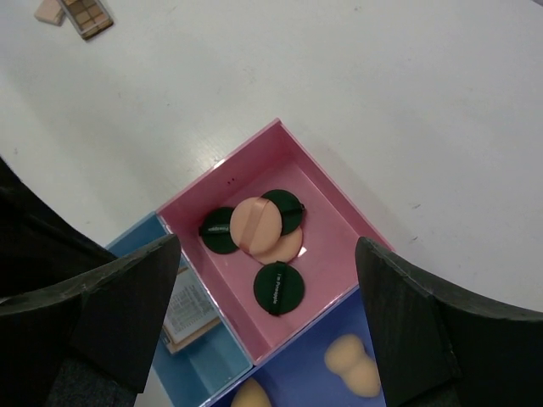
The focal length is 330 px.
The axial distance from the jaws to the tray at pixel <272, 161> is 0.193 meters.
